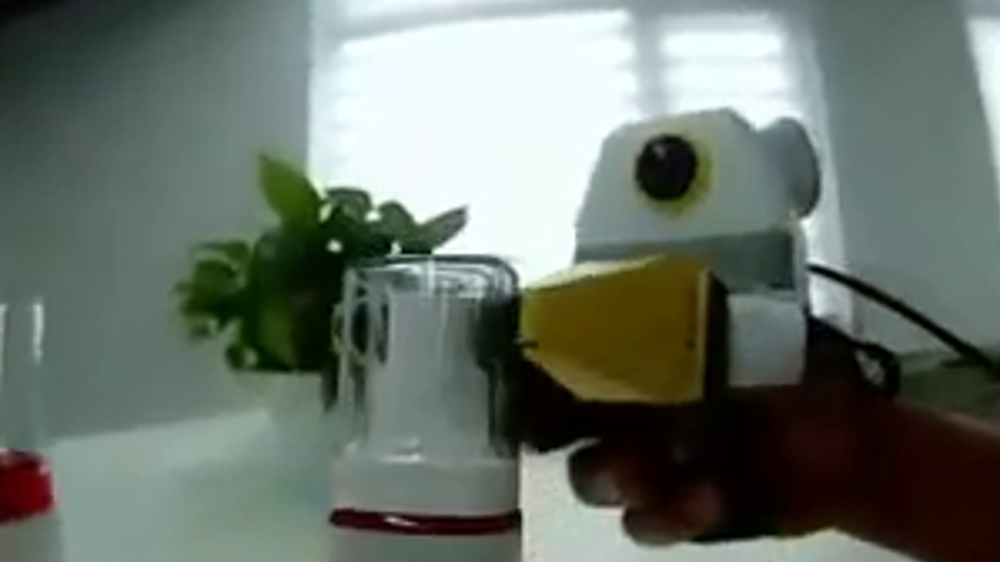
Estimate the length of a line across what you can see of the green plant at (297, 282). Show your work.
Physical size ≈ 26.4 cm
Edge pixels: (238, 369), (364, 188)
Size in the image = √((364 - 238)² + (369 - 188)²) = 221 px
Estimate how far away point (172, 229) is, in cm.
252.2
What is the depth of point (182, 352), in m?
2.443
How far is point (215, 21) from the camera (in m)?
2.611
